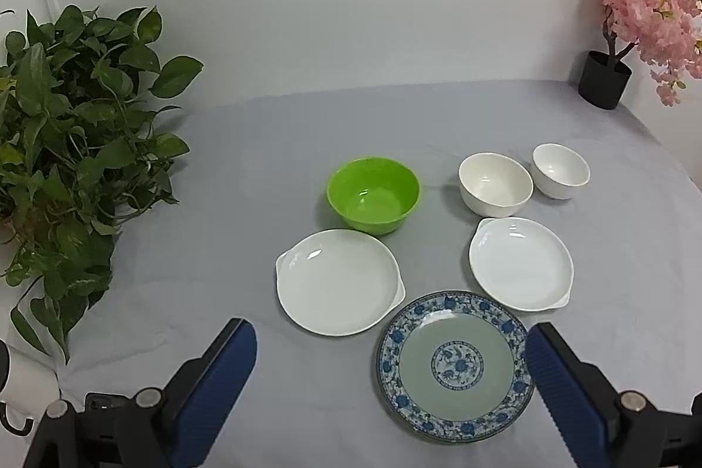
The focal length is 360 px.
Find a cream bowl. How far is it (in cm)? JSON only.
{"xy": [495, 184], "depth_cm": 53.1}
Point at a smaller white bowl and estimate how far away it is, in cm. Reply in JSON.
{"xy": [560, 171], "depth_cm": 55.4}
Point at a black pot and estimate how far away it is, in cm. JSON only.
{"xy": [603, 81], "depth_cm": 66.7}
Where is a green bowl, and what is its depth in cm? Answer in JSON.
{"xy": [374, 194], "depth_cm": 50.5}
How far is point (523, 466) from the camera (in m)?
0.280
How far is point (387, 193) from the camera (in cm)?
50.2
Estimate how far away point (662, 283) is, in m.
0.416
